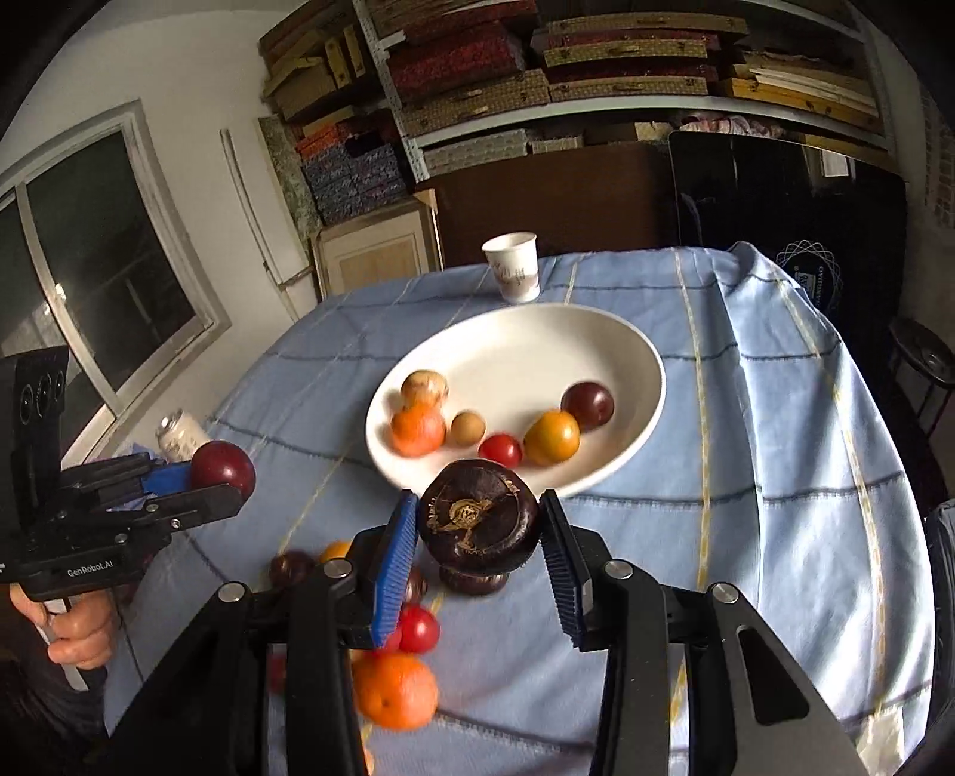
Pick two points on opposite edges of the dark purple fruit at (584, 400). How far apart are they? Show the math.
Physical size ≈ 3.6 cm
Edge pixels: (572, 386), (605, 423)
Size in pixels = √((605 - 572)² + (423 - 386)²) = 50 px
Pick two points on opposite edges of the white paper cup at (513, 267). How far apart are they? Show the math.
Physical size ≈ 6.0 cm
Edge pixels: (492, 269), (537, 266)
Size in pixels = √((537 - 492)² + (269 - 266)²) = 45 px
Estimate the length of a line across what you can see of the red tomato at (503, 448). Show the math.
Physical size ≈ 2.9 cm
Edge pixels: (484, 441), (522, 456)
Size in pixels = √((522 - 484)² + (456 - 441)²) = 41 px
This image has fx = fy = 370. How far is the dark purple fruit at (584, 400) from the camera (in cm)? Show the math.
Distance from the camera = focal length × physical size / size in pixels = 370 × 3.6 / 50 = 26.6 cm
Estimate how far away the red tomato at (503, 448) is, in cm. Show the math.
Distance from the camera = focal length × physical size / size in pixels = 370 × 2.9 / 41 = 26.2 cm
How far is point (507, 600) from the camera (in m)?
0.203
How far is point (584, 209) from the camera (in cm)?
108.5
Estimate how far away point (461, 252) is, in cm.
132.2
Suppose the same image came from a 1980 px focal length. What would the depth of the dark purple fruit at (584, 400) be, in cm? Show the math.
Distance from the camera = focal length × physical size / size in pixels = 1980 × 3.6 / 50 = 142.6 cm
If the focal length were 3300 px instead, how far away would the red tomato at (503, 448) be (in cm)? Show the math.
Distance from the camera = focal length × physical size / size in pixels = 3300 × 2.9 / 41 = 233.4 cm
